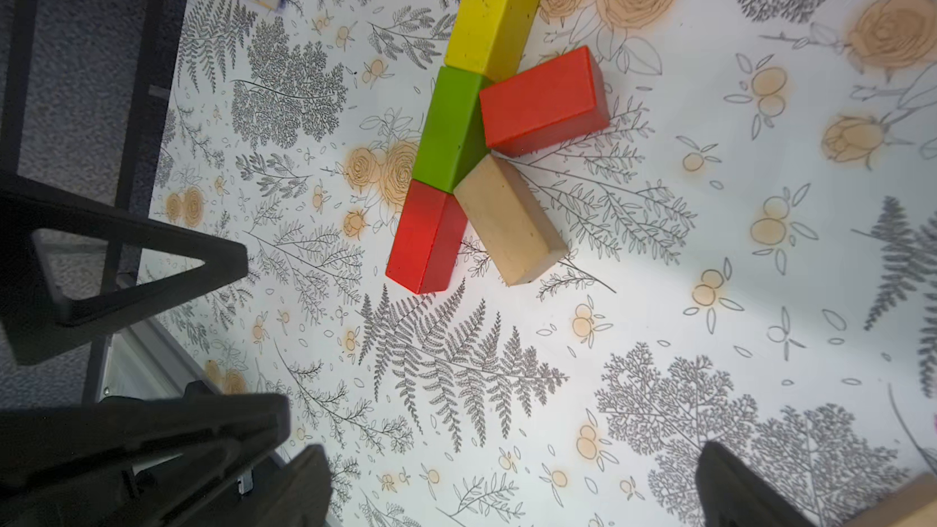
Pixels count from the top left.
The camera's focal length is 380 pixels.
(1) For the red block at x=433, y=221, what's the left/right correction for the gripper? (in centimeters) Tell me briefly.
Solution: Close to 4.4 centimetres left.
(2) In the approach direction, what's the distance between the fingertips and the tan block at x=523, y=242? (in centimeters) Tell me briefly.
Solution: Around 10.8 centimetres to go.
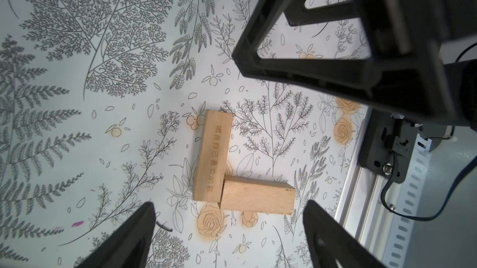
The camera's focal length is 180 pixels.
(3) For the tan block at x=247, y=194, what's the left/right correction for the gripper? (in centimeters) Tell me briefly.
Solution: Close to 2.0 centimetres right.
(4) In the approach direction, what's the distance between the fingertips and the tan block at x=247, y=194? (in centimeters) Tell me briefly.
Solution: Around 5.1 centimetres to go.
